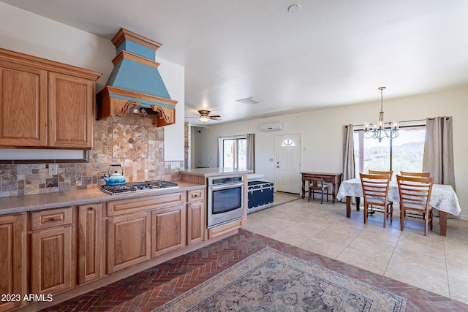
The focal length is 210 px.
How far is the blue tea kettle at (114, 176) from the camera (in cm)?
245.5
